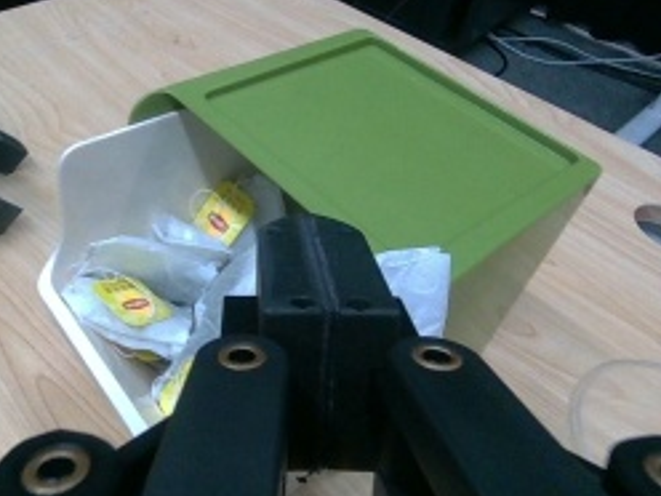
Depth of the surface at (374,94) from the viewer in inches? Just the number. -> 10.5
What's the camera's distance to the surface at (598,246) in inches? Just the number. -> 16.6
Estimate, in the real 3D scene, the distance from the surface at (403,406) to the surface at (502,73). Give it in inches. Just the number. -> 78.7
